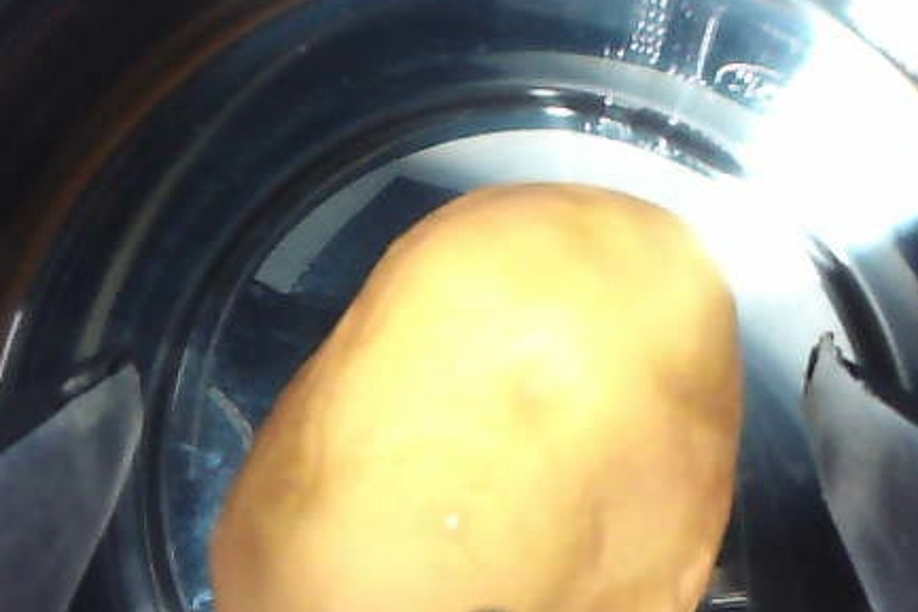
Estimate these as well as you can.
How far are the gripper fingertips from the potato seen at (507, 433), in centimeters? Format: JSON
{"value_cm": 2.7}
